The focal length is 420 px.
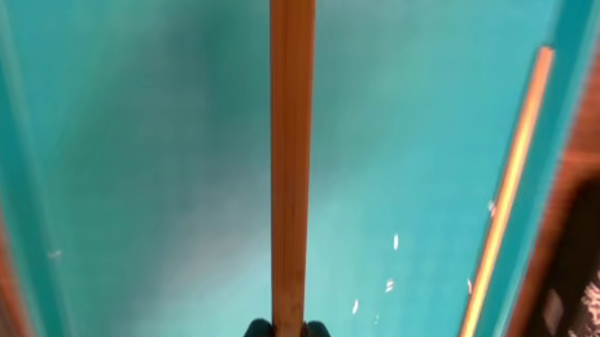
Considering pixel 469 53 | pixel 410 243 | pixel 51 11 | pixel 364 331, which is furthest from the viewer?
pixel 364 331

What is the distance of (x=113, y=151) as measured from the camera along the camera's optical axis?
8.78 inches

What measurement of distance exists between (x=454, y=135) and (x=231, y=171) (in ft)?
0.405

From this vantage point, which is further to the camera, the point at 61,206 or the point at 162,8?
the point at 61,206

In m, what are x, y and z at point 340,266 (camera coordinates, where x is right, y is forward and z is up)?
(0.025, 0.260, -0.061)

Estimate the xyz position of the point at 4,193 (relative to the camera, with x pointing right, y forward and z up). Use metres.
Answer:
(-0.159, 0.220, -0.014)

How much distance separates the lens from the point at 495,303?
0.891 ft

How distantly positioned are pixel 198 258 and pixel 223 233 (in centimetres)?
2.3

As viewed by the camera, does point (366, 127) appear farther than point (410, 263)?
No

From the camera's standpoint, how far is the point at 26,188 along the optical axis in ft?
0.745

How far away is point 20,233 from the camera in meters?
0.230

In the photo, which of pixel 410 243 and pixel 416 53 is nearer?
pixel 416 53

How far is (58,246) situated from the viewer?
0.243 m

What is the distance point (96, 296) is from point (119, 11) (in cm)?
17.1

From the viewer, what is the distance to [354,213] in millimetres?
247

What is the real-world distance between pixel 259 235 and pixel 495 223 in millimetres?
142

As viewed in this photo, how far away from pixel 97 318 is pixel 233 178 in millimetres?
135

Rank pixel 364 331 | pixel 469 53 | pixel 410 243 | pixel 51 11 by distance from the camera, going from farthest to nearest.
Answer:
pixel 364 331 > pixel 410 243 > pixel 469 53 > pixel 51 11

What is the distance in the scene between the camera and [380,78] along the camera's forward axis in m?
0.219

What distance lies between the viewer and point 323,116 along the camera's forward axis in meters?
0.224

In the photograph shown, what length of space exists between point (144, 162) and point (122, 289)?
89mm

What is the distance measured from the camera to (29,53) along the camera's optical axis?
0.664 feet

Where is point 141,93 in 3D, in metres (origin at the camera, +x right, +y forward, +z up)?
(-0.080, 0.213, 0.038)
